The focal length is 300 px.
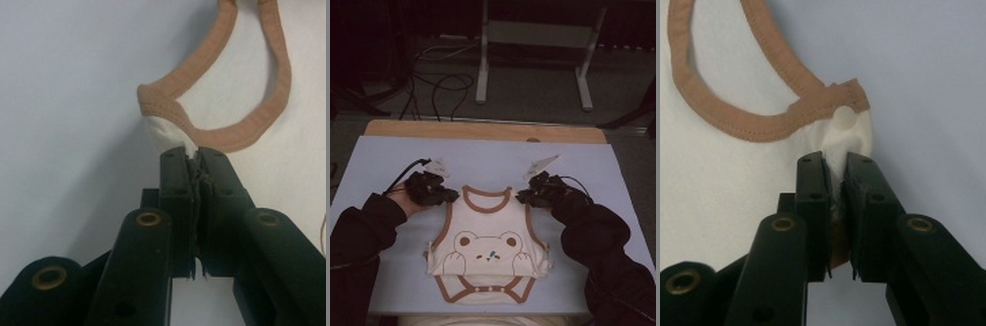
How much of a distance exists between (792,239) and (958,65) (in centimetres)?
18.7

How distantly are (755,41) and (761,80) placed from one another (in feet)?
0.079

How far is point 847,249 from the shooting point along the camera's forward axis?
89 mm

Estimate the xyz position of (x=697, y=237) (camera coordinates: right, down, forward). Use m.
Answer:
(-0.059, 0.035, 0.134)

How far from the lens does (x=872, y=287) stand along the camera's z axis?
0.149m

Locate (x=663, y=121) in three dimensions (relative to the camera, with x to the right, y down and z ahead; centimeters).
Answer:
(-8.9, -2.3, 15.9)

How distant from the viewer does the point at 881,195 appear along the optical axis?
3.09 inches

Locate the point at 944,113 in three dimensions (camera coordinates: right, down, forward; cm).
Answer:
(7.5, -3.1, 18.8)

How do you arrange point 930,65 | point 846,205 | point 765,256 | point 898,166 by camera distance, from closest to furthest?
1. point 765,256
2. point 846,205
3. point 898,166
4. point 930,65

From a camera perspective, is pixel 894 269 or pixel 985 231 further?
pixel 985 231

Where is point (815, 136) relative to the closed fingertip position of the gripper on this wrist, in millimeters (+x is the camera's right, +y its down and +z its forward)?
(-5, -17, 3)

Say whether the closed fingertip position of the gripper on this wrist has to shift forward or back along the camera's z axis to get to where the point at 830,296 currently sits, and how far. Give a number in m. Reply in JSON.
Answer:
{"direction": "forward", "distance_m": 0.032}

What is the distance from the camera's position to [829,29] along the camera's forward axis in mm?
204

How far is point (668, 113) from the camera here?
15.9 centimetres

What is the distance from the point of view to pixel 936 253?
6.2cm

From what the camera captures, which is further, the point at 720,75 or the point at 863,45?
the point at 863,45

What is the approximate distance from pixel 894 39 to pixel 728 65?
0.381ft

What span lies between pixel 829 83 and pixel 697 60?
3.11 inches

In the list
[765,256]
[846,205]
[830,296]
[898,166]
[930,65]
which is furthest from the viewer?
[930,65]

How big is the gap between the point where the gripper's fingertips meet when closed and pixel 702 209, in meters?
0.068

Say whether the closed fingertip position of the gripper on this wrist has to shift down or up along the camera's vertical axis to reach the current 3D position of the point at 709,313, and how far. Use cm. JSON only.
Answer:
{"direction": "down", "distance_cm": 2.1}

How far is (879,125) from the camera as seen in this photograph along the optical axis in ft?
0.594

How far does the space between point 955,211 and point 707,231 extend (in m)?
0.131

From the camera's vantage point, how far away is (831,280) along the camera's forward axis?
0.148 metres

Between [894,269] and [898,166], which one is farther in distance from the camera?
[898,166]

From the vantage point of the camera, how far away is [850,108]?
10.8 centimetres

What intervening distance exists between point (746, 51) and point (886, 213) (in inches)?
4.81
